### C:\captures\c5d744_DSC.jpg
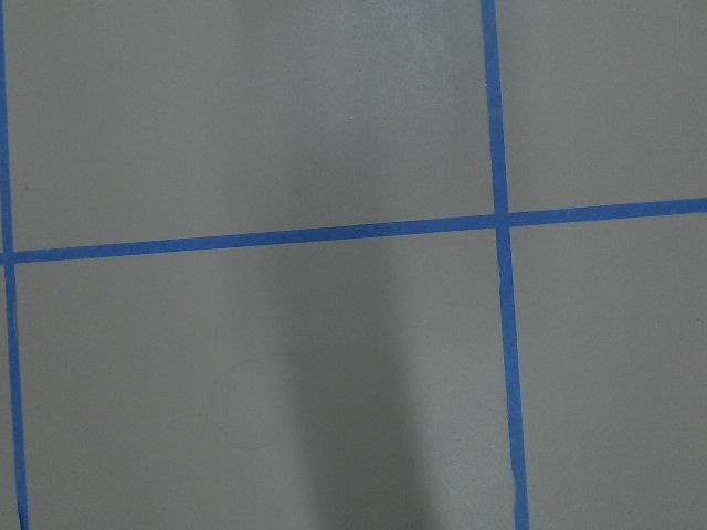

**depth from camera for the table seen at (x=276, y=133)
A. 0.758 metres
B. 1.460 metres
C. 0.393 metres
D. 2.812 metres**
C

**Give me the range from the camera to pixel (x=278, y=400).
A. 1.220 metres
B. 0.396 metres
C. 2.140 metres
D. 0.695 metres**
B

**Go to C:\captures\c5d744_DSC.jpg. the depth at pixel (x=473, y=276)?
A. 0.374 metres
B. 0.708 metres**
A

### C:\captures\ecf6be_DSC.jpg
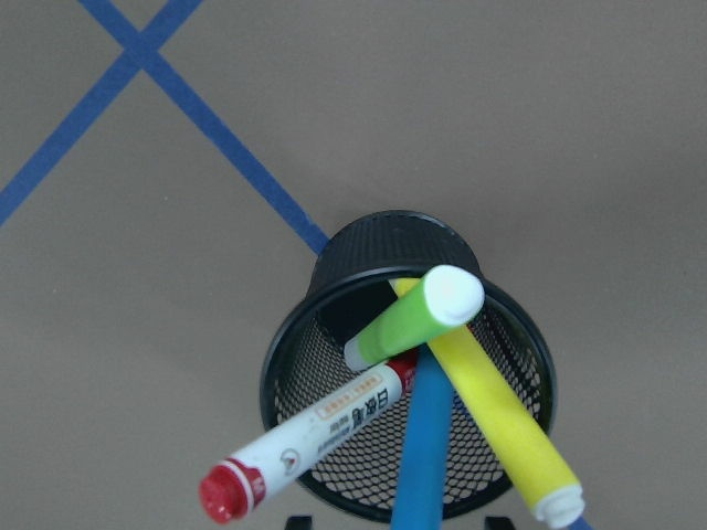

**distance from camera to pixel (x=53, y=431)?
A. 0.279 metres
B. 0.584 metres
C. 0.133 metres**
A

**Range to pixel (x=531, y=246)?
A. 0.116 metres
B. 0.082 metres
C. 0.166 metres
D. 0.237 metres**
D

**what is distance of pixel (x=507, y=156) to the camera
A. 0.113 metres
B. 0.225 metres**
B

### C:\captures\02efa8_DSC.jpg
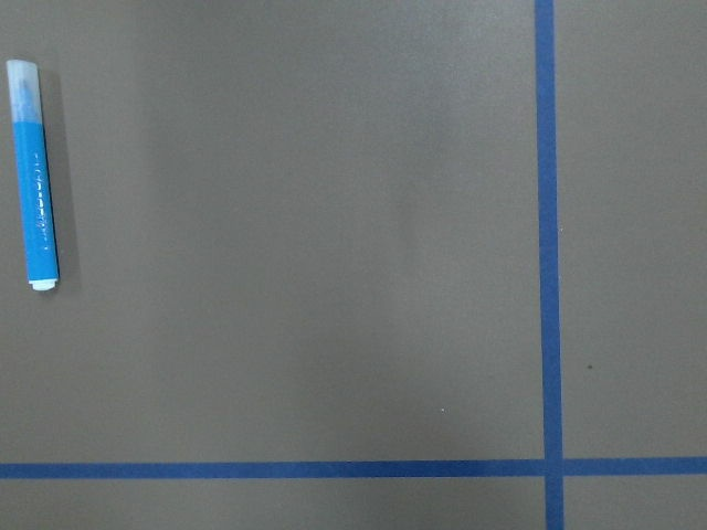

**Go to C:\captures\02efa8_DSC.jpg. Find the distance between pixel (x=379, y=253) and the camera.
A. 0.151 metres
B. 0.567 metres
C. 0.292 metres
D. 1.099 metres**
C

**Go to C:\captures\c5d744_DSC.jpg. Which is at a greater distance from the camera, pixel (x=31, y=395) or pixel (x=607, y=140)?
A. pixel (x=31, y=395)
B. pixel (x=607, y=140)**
A

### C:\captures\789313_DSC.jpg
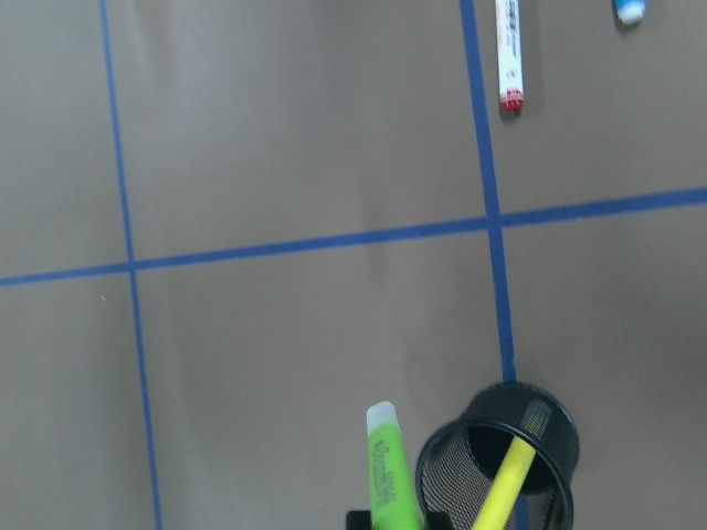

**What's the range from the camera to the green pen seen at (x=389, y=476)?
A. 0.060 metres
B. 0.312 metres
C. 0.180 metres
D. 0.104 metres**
C

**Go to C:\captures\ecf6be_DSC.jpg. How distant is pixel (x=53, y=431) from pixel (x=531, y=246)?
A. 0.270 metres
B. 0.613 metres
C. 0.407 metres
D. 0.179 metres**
A

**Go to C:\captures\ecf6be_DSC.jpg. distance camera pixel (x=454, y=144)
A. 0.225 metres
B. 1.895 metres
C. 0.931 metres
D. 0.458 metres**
A

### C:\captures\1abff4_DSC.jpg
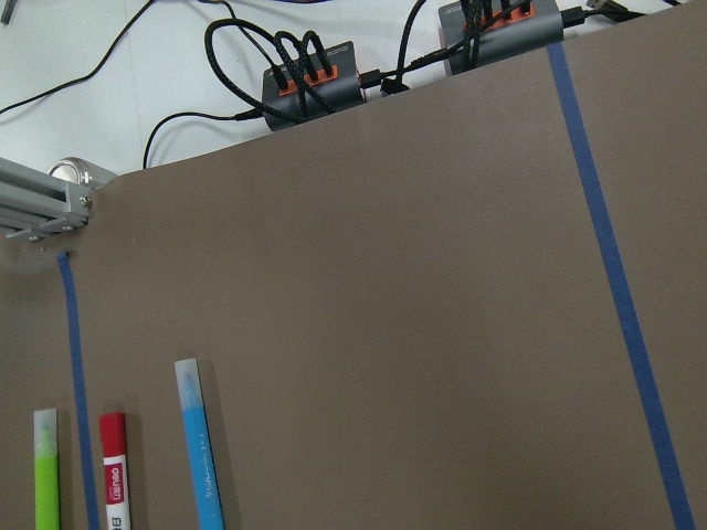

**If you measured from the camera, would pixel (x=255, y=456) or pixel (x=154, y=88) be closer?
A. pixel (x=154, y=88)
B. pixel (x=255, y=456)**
B

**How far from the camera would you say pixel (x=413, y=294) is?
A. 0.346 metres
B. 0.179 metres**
A

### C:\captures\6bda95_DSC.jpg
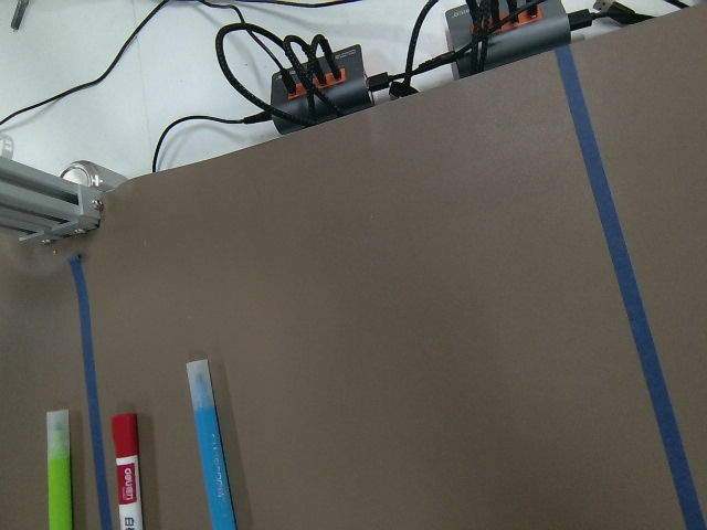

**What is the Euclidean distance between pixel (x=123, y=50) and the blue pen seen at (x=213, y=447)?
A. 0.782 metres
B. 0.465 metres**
B

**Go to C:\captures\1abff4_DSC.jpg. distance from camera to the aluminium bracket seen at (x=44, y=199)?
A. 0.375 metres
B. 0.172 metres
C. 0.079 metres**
A

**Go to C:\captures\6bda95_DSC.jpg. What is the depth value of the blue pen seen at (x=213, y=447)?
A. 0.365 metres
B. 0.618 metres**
A

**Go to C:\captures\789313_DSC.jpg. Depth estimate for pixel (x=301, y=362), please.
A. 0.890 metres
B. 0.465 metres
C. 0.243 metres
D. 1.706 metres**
B

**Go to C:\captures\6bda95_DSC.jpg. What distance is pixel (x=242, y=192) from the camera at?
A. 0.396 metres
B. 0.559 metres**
A

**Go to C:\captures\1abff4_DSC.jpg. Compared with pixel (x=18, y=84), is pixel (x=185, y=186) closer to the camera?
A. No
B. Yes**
B

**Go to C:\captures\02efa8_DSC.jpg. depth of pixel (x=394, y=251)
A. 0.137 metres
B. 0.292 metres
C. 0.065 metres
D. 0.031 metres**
B

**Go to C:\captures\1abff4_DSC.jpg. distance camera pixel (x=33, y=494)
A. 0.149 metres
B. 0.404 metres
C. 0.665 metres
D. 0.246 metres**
B

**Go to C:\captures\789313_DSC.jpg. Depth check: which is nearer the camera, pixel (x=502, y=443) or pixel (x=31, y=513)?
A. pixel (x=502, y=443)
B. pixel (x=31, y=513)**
A

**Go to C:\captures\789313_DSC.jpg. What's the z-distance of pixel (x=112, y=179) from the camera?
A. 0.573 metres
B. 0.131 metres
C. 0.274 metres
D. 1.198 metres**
A

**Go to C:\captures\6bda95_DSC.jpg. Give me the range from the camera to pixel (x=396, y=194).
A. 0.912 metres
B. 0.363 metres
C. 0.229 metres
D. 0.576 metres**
B

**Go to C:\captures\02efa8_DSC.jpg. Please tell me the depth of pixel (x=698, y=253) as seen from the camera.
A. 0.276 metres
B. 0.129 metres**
A

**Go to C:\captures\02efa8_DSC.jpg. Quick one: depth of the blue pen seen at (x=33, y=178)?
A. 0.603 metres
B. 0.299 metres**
B

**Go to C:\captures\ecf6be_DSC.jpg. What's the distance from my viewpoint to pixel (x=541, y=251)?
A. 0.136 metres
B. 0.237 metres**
B

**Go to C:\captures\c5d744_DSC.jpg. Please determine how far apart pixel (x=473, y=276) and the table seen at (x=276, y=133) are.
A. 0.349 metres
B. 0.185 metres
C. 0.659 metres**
B

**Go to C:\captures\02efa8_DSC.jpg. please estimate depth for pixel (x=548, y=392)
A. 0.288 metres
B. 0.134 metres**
A

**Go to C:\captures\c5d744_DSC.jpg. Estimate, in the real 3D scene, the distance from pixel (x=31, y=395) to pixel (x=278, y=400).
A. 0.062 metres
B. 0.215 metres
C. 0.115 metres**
B

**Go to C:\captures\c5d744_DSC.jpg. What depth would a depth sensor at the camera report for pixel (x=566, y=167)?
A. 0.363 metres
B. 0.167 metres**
A

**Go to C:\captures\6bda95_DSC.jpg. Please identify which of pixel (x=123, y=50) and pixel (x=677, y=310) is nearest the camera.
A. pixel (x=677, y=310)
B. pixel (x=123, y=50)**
A

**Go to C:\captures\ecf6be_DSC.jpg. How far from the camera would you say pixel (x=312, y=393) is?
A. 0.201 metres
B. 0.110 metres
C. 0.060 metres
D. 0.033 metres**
A

